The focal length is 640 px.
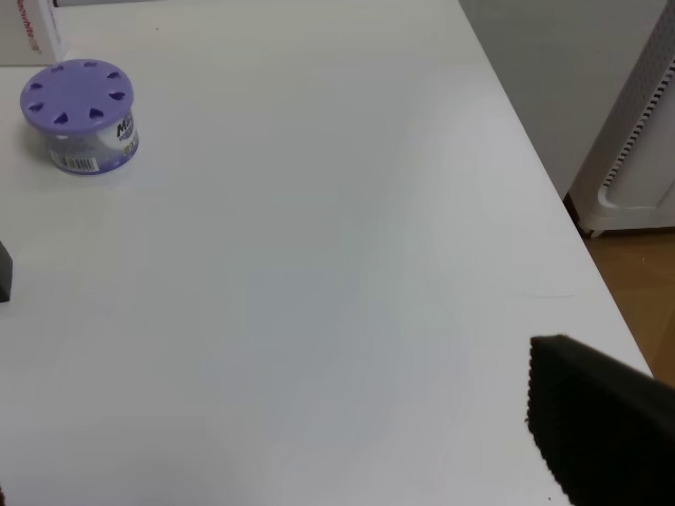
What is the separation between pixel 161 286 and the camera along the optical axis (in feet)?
1.36

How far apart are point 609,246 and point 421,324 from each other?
1192 millimetres

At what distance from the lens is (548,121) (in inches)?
39.39

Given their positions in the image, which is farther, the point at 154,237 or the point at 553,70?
the point at 553,70

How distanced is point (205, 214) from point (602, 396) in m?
0.39

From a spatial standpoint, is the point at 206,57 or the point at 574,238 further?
the point at 206,57

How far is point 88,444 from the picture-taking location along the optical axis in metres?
0.35

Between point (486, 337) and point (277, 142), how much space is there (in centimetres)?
22.3

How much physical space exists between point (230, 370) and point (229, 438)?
1.63 inches

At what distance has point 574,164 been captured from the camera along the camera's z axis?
1.11 meters

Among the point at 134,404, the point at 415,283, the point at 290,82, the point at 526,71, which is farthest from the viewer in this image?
the point at 526,71

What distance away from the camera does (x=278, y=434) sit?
0.36 metres

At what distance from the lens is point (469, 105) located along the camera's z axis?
554mm

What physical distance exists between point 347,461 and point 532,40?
2.238ft

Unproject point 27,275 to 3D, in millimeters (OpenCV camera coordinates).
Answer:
(-197, 14, 411)

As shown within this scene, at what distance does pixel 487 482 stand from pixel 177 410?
17.5 centimetres

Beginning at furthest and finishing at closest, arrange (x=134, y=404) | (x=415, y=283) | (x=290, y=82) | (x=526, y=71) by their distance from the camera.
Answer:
(x=526, y=71) > (x=290, y=82) > (x=415, y=283) > (x=134, y=404)

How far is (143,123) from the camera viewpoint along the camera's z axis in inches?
19.99

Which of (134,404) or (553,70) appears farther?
(553,70)

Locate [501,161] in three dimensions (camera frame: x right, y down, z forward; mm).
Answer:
(129, -73, 513)

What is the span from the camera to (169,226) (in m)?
0.45

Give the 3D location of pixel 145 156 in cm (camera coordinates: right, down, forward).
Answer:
(-14.6, -7.3, 48.6)

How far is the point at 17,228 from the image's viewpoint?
1.423 feet
